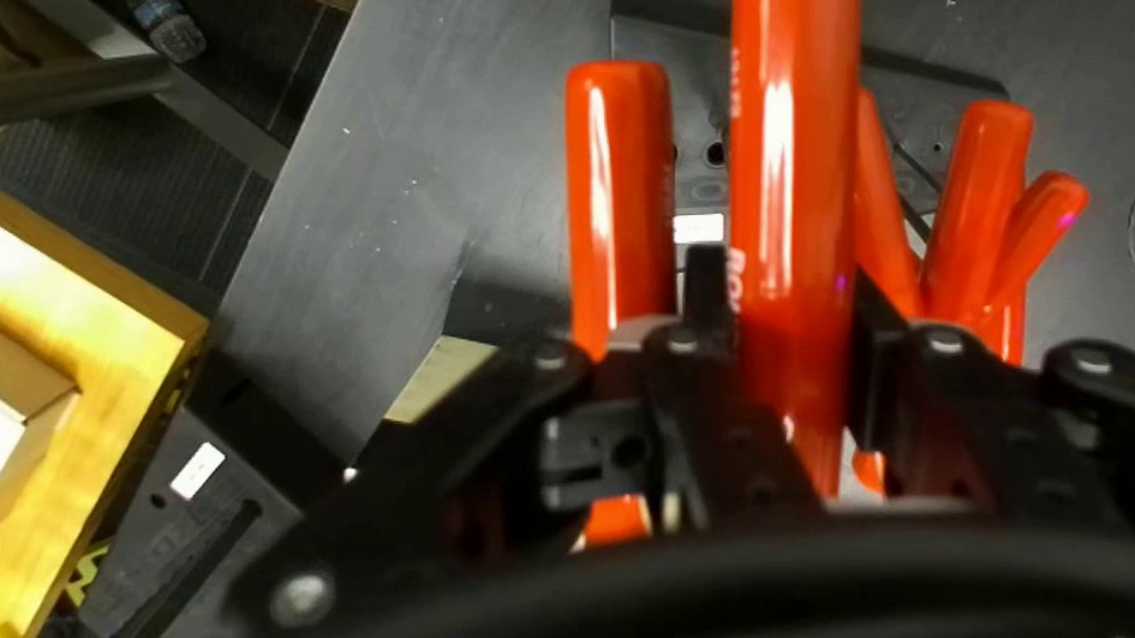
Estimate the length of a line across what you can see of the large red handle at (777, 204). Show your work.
True span ≈ 1.9 cm
Edges: (729, 203), (849, 206)
Span in pixels = √((849 - 729)² + (206 - 203)²) = 120 px
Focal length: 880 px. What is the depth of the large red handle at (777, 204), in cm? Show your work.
Depth = focal length · true span / span in pixels = 880 · 1.9 / 120 = 13.9 cm
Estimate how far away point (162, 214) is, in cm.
131.2
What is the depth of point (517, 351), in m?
0.122
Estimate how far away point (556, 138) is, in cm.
46.8
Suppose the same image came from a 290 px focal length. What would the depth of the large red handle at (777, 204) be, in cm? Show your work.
Depth = focal length · true span / span in pixels = 290 · 1.9 / 120 = 4.6 cm
